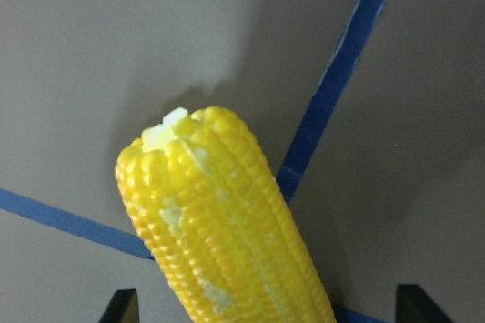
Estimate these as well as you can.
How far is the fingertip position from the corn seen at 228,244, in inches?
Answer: 1.6 in.
